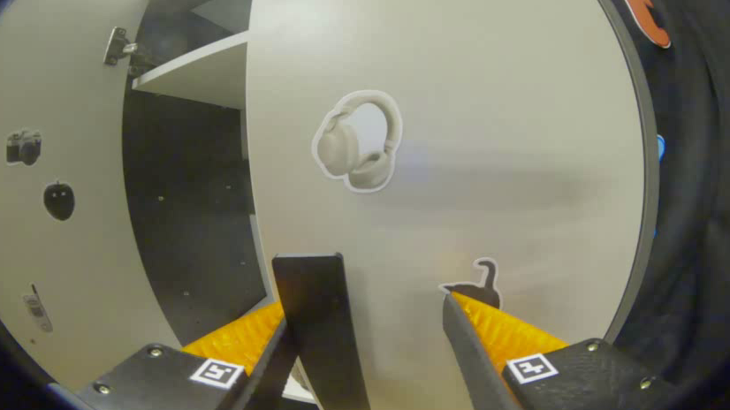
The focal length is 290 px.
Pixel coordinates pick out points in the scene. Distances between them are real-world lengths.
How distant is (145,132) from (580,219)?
0.470 m

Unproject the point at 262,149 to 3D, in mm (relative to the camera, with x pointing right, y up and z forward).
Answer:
(-57, 34, 146)

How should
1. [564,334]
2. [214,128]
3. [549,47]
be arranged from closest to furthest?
[549,47] < [564,334] < [214,128]

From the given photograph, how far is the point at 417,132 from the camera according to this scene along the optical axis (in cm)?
13.2

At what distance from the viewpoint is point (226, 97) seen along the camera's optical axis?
0.395 meters

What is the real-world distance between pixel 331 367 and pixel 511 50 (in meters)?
0.216

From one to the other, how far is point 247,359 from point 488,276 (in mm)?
124

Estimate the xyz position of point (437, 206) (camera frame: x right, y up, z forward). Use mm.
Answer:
(36, -1, 137)

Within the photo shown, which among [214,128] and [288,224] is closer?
[288,224]

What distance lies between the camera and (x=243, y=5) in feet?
1.027

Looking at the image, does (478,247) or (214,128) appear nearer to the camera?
(478,247)

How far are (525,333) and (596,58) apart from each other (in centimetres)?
18.0

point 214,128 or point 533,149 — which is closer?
point 533,149

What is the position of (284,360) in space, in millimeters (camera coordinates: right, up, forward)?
(-35, -77, 103)

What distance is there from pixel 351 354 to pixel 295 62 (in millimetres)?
179

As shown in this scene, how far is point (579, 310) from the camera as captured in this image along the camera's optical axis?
13.3 cm

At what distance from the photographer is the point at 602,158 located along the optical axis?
0.119 metres

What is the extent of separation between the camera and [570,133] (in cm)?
12.0

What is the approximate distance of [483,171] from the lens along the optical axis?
131 mm

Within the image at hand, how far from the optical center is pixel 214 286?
1.427 feet

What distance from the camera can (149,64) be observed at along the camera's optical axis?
0.862ft

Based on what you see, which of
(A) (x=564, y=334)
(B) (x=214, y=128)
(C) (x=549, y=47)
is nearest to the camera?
(C) (x=549, y=47)
